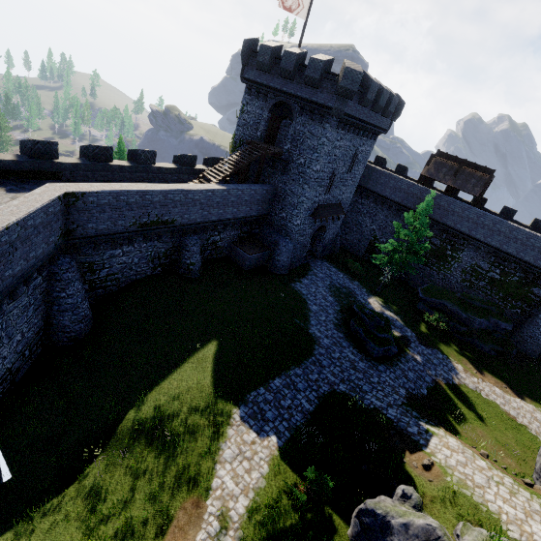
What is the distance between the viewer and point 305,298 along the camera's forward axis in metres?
25.8

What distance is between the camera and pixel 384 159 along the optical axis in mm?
38035

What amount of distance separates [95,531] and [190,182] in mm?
19804

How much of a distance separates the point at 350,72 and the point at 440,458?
23.1m

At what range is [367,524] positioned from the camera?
1161cm

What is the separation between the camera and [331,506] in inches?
505

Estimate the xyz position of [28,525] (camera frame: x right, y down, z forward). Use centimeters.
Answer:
(-854, 899, 1181)

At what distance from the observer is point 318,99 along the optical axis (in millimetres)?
22759

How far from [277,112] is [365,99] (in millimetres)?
7829

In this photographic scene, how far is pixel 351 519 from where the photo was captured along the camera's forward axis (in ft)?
41.3

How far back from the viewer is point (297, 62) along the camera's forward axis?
22946mm

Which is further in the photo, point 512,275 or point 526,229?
point 512,275

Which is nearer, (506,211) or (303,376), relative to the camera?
(303,376)

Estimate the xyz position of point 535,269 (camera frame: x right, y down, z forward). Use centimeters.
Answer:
(2485, -15, 2775)

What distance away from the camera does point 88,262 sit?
18619 millimetres

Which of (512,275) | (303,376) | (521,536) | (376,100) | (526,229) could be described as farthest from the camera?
(512,275)

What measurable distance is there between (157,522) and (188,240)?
16.0m

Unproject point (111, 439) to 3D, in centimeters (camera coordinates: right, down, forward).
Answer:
(-693, 739, 1429)

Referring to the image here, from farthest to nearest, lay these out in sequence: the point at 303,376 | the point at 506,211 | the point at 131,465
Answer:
the point at 506,211 → the point at 303,376 → the point at 131,465

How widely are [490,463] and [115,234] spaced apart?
22287 mm

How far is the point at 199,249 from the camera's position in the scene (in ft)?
78.0

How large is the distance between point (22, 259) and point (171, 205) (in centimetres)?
878

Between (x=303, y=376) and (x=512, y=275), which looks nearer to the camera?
(x=303, y=376)
